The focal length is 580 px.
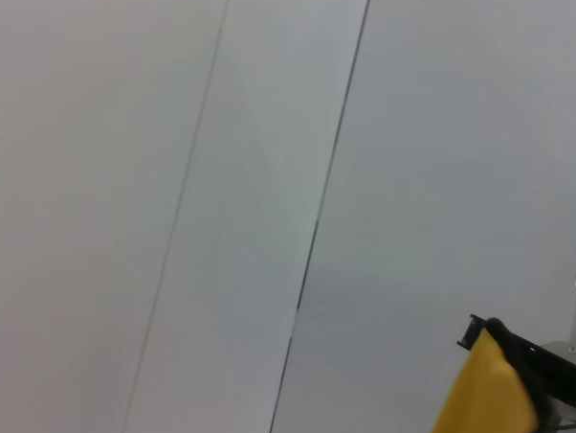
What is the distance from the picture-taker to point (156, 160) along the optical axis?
0.519 metres

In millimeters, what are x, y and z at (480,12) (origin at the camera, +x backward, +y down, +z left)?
(-902, -312, -295)

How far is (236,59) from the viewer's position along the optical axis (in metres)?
0.615

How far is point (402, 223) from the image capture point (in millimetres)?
891

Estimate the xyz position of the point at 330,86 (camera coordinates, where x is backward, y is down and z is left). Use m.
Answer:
(-0.872, -0.194, -0.063)

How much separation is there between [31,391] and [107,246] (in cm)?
12.2

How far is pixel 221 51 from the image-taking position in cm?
58.5

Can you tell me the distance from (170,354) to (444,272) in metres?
0.442

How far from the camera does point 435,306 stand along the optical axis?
0.860 meters

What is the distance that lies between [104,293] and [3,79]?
0.635ft

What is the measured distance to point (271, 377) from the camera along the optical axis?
2.867 feet

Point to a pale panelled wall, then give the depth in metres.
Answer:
[181,178], 0.559 metres

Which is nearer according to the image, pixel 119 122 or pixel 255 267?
pixel 119 122

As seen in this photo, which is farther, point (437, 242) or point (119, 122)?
point (437, 242)

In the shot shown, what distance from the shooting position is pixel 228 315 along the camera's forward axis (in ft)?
2.312

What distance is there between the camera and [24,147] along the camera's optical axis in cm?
39.3

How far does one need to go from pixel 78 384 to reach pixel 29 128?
21.5 centimetres

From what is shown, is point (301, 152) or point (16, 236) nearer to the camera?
point (16, 236)
